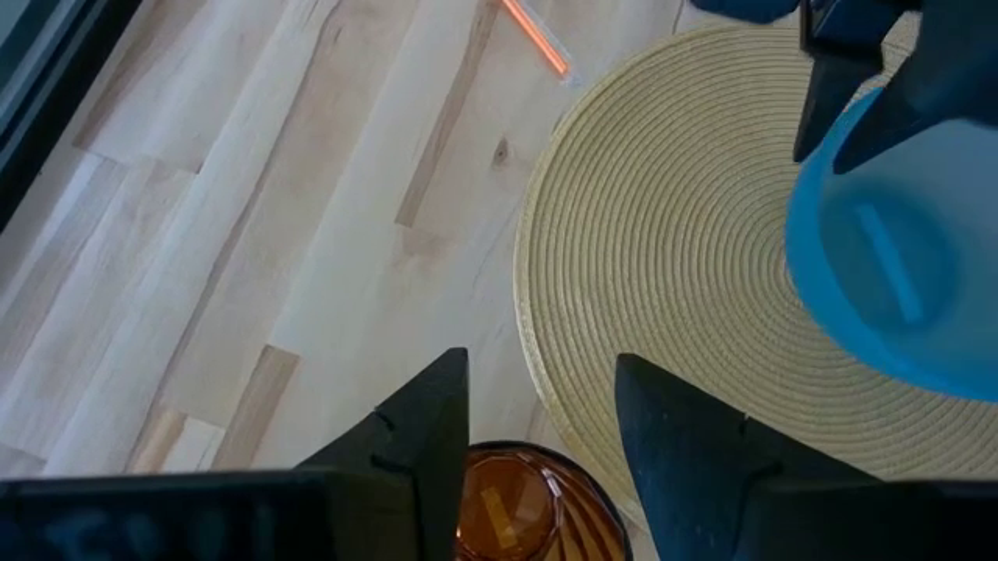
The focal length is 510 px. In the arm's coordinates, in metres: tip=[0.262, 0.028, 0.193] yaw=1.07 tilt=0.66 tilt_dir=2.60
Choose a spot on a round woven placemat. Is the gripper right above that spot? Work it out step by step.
Round woven placemat: pixel (652, 279)
Where the gripper would land: (512, 417)
Error right in the image ≈ 0.085 m
Error up in the image ≈ 0.081 m
Image right, in the arm's axes = (cos(yaw), sin(yaw)) = (cos(1.07), sin(1.07)) = (0.480, 0.877)
Image up, in the arm's axes = (-sin(yaw), cos(yaw)) = (-0.877, 0.480)
Move = error right * image right + error up * image up = 0.085 * (0.480, 0.877) + 0.081 * (-0.877, 0.480) = (-0.030, 0.113) m
New position = tip + move = (0.262, 0.028) + (-0.030, 0.113) = (0.232, 0.141) m
Length of the move = sqrt((-0.030)^2 + 0.113^2) = 0.117 m
Lined up (within 0.02 m)? 0.117 >= 0.02, so no
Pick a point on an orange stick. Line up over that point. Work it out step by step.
Orange stick: pixel (549, 55)
Where the gripper would land: (512, 417)
Error right in the image ≈ 0.025 m
Error up in the image ≈ 0.236 m
Image right, in the arm's axes = (cos(yaw), sin(yaw)) = (cos(1.07), sin(1.07)) = (0.480, 0.877)
Image up, in the arm's axes = (-sin(yaw), cos(yaw)) = (-0.877, 0.480)
Move = error right * image right + error up * image up = 0.025 * (0.480, 0.877) + 0.236 * (-0.877, 0.480) = (-0.195, 0.135) m
New position = tip + move = (0.262, 0.028) + (-0.195, 0.135) = (0.067, 0.163) m
Length of the move = sqrt((-0.195)^2 + 0.135^2) = 0.237 m
Already lined up (within 0.02 m)? 0.237 >= 0.02, so no
